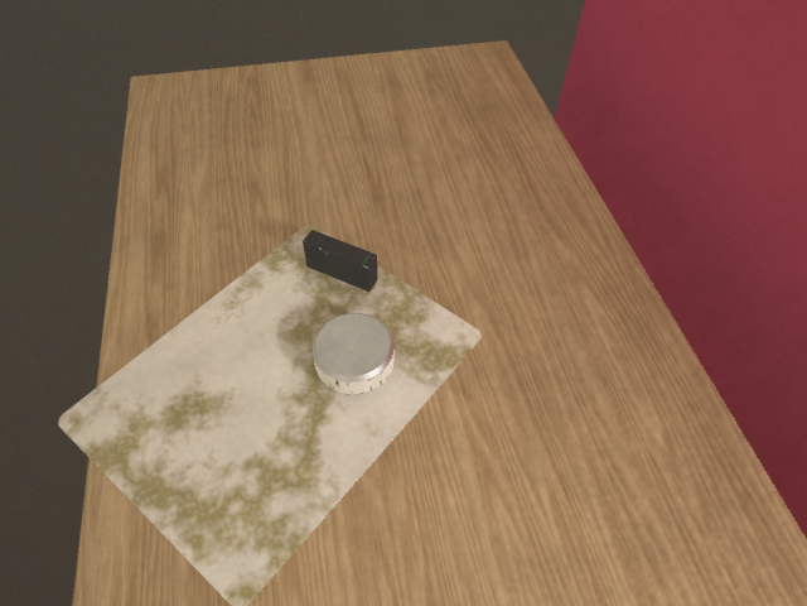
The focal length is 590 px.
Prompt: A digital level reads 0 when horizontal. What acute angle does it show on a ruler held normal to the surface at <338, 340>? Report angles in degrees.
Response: 90°

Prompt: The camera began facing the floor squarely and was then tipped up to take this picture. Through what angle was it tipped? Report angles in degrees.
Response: 37°

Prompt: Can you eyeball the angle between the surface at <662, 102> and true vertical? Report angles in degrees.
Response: 0°

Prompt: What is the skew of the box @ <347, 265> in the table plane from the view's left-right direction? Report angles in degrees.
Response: 26°

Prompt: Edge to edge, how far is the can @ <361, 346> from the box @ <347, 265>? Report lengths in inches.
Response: 2.1 inches

